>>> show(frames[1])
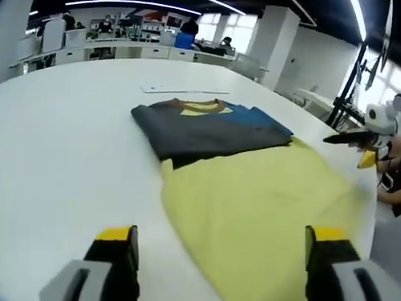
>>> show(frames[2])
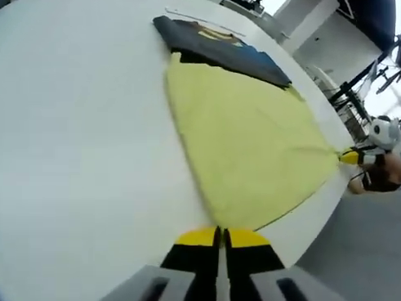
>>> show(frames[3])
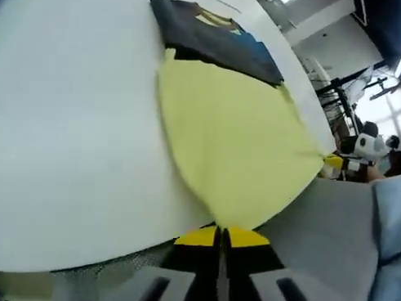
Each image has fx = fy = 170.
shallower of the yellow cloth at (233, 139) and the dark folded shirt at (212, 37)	The yellow cloth
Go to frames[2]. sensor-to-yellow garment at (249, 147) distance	19.2 centimetres
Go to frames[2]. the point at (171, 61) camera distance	22.0 centimetres
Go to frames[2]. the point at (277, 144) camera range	21.9 centimetres
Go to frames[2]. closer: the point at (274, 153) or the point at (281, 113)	The point at (274, 153)
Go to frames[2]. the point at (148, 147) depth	14.4 centimetres
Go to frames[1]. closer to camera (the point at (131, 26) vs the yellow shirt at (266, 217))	The yellow shirt at (266, 217)
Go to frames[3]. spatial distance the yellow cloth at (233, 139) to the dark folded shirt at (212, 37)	21.2 centimetres
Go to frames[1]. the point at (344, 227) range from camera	17.1 centimetres
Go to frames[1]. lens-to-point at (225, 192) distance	20.1 centimetres
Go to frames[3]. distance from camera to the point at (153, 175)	15.3 centimetres
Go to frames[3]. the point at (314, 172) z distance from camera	28.1 centimetres
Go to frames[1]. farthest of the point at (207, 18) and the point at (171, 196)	The point at (207, 18)
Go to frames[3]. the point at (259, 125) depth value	24.5 centimetres
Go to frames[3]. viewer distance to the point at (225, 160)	18.6 centimetres
